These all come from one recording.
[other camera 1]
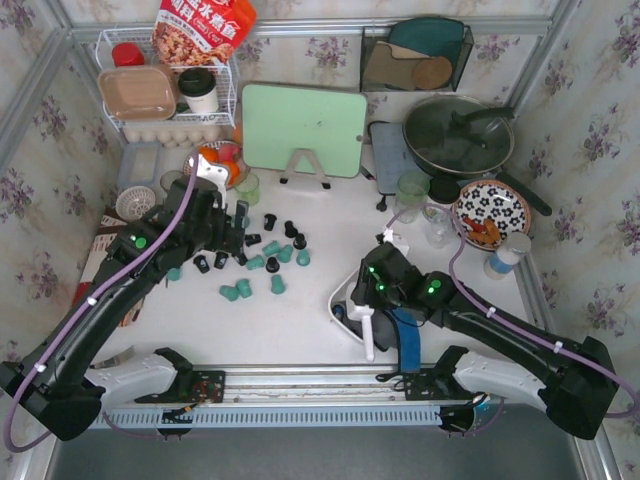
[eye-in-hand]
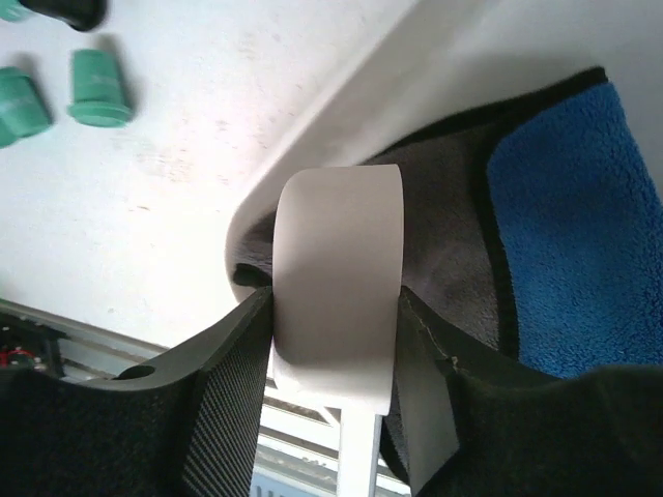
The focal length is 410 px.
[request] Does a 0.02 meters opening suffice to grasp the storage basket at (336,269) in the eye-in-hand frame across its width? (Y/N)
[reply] N
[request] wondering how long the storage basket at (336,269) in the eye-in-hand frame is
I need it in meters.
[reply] 0.083
